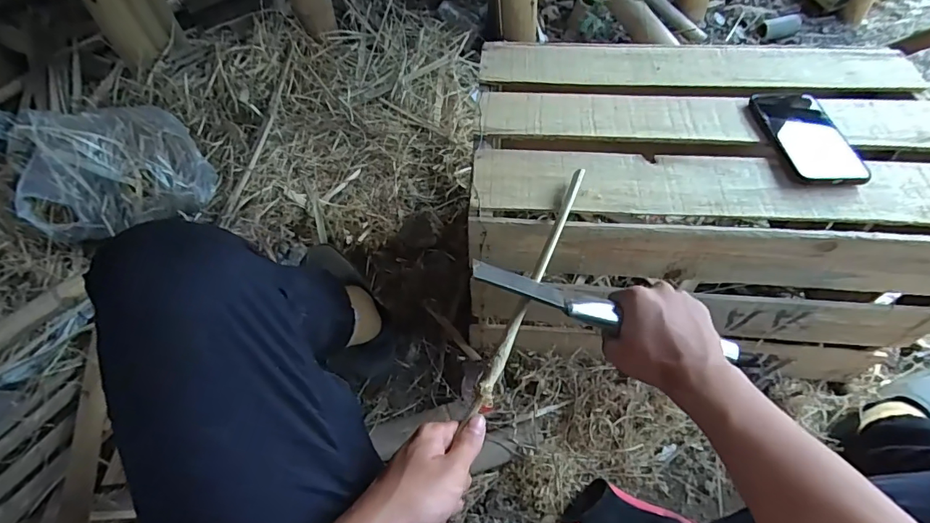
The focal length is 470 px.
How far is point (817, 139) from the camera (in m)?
0.555
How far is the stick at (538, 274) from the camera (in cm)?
46.0
